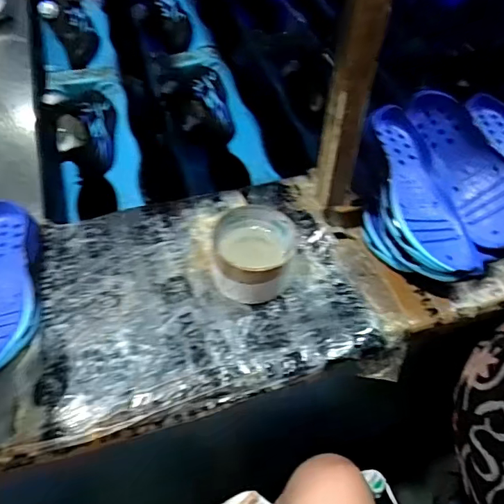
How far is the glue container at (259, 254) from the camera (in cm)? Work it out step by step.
Endpoints: (254, 204), (254, 304)
Real span ≈ 9.9 cm
Span in pixels = 304 - 204 = 100 px
Focal length ≈ 470 px
Depth = focal length · real span / span in pixels = 470 · 9.9 / 100 = 46.5 cm
